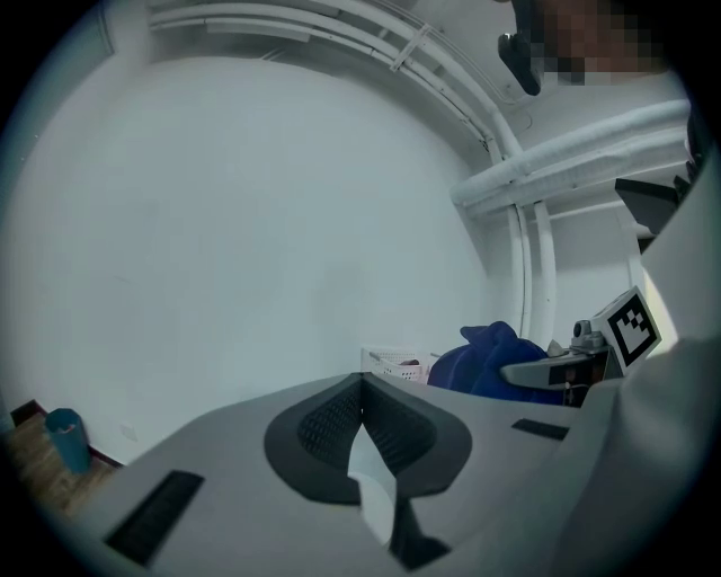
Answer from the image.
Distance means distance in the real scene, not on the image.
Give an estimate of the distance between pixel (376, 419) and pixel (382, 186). Straight line: 92.6 cm.
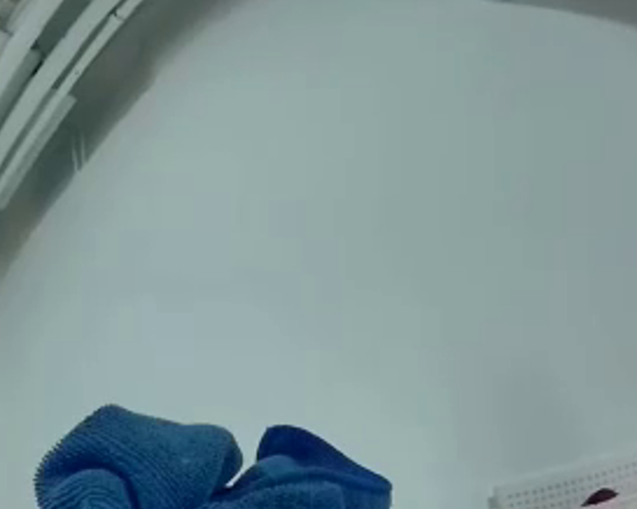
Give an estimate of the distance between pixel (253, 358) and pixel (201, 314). Straight line: 22.1 cm.
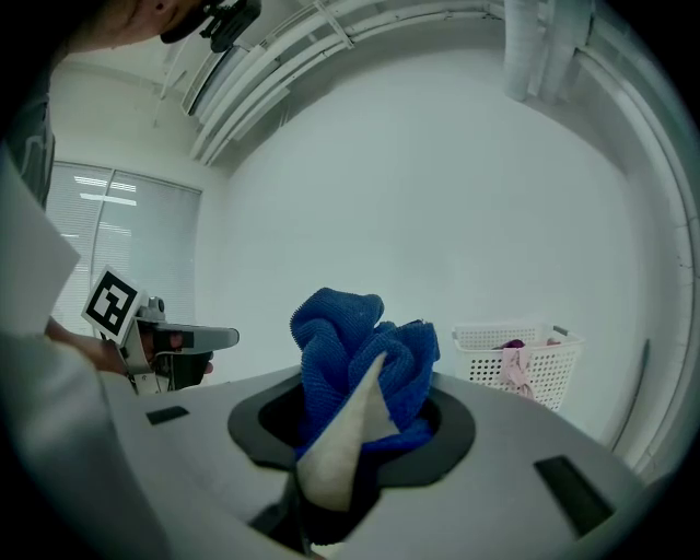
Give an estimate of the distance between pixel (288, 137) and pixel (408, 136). Straight line: 101.1 cm.
